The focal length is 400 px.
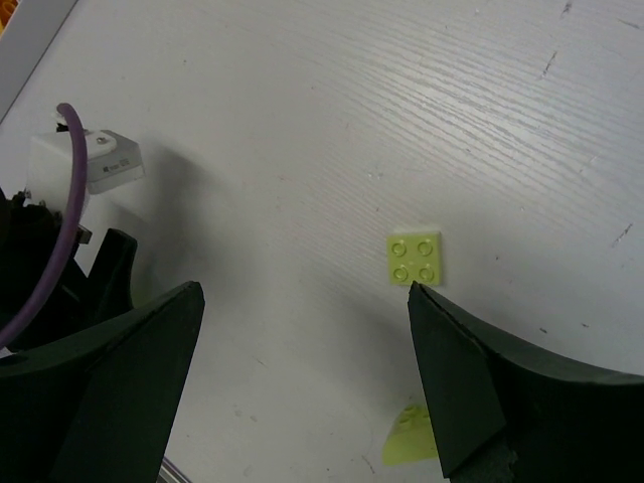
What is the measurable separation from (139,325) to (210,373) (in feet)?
0.885

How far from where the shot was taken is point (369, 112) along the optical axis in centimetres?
26.3

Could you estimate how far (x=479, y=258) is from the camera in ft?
0.810

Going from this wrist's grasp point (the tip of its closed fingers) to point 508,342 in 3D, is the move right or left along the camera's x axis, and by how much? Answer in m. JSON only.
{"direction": "right", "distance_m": 0.050}

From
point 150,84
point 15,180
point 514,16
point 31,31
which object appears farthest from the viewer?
point 15,180

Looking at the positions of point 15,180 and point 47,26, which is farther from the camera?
point 15,180

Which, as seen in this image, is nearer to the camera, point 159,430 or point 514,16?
point 159,430

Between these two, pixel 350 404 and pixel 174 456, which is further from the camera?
pixel 174 456

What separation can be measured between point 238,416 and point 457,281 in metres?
0.220

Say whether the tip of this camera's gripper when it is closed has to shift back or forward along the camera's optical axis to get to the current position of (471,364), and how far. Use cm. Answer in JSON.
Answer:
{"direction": "back", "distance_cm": 6.0}

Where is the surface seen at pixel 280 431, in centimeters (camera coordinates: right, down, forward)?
(-3.5, 15.2, 32.5)

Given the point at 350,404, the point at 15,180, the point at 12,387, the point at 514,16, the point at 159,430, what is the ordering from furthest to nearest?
the point at 15,180
the point at 350,404
the point at 514,16
the point at 159,430
the point at 12,387

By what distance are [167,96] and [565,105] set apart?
0.292 meters

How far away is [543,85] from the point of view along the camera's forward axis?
0.727ft

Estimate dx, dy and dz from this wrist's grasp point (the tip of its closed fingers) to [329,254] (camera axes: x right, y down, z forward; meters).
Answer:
(0.012, -0.012, 0.138)

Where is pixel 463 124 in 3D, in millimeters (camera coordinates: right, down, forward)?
(87, -76, 241)

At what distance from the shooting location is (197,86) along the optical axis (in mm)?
315

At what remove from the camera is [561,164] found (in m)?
0.223

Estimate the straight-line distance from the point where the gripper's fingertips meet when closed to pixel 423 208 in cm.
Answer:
13.6

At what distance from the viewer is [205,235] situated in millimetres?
330

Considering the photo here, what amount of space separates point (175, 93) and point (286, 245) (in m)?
0.159

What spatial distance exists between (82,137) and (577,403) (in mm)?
268

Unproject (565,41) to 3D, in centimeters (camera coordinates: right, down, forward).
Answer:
(13.4, -11.4, 21.5)

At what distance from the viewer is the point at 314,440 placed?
313mm

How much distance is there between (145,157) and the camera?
34.6 centimetres

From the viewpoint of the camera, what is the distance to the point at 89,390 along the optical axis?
77mm

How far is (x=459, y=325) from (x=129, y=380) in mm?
83
